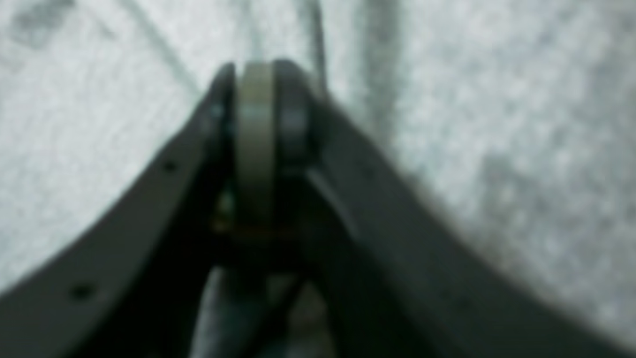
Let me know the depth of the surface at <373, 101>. 11.6cm
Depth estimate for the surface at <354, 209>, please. 7.5cm
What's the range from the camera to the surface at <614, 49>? 9.9cm
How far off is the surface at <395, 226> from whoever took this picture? 7.2cm
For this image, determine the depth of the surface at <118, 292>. 5.7cm
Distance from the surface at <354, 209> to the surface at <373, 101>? 4.8cm
